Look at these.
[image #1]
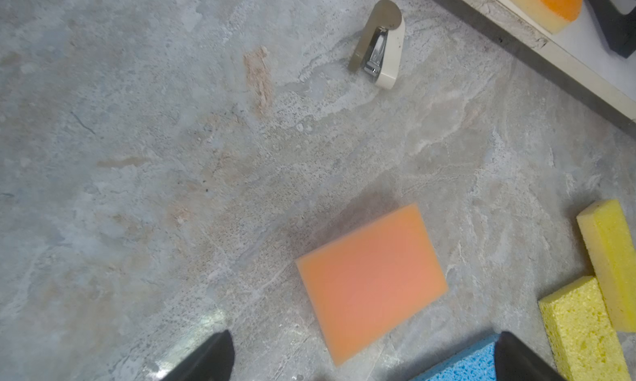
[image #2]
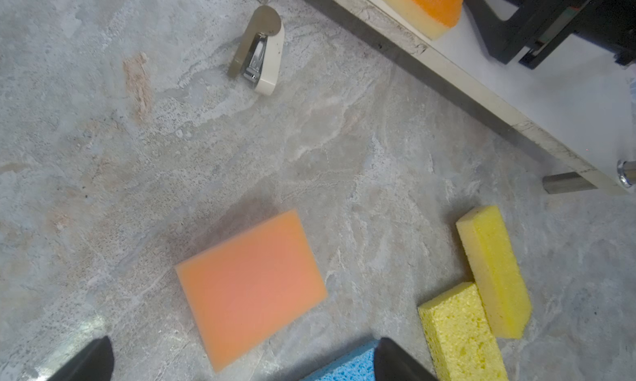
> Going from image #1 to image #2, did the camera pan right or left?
right
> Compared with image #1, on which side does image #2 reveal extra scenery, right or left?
right
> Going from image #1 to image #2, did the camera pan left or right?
right
